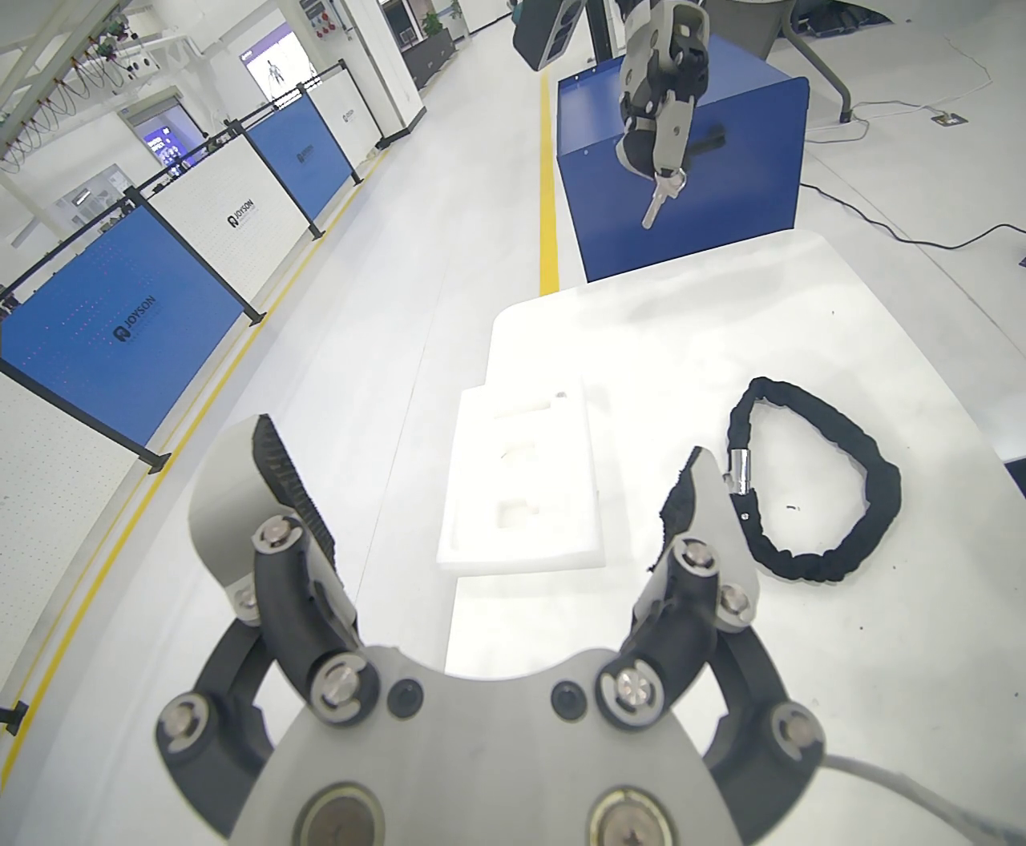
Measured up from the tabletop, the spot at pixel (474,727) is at 382 millimetres.
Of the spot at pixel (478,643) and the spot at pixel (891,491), the spot at pixel (478,643) is lower.
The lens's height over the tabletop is 446 millimetres.
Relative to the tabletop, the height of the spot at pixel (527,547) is 37 millimetres.
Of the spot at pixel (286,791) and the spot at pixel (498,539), the spot at pixel (498,539) is lower.
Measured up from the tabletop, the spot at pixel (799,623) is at 0 millimetres.
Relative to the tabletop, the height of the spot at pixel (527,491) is 32 millimetres.
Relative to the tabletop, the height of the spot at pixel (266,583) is 391 millimetres.
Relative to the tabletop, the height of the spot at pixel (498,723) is 381 millimetres.
